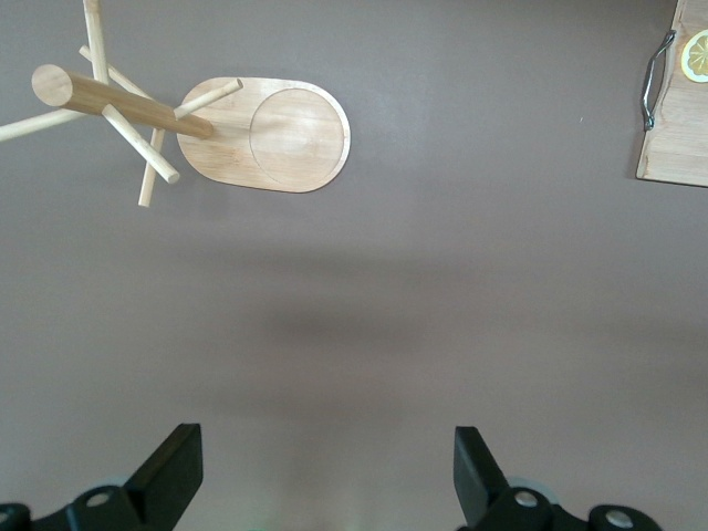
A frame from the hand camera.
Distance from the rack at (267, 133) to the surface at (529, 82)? The distance separating the surface at (529, 82) and the rack at (267, 133) is roughly 33.7 cm.
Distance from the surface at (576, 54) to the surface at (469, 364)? The distance separating the surface at (469, 364) and the surface at (576, 54) is roughly 43.1 cm.
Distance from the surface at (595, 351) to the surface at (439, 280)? The distance separating the surface at (439, 280) and the surface at (595, 351) is roughly 25.8 cm.
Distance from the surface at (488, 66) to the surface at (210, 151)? The distance separating the surface at (210, 151) and the surface at (488, 66) is roughly 36.6 cm.
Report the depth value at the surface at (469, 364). The surface at (469, 364) appears at a camera distance of 62.5 cm.
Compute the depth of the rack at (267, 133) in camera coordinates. From the viewpoint of this photo, the rack at (267, 133) is 54.1 cm away.
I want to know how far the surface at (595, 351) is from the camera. Measured from the camera, the surface at (595, 351) is 62.3 cm away.
